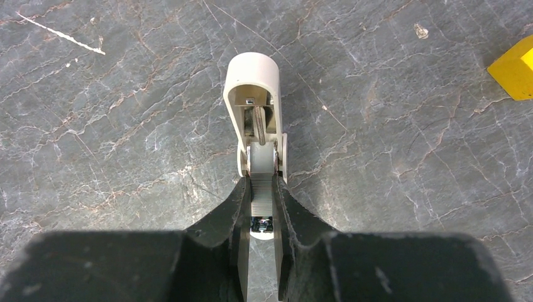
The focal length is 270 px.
How long is a straight line from the fingertips to the yellow cube? Tell me briefly. 145 mm from the fingertips.
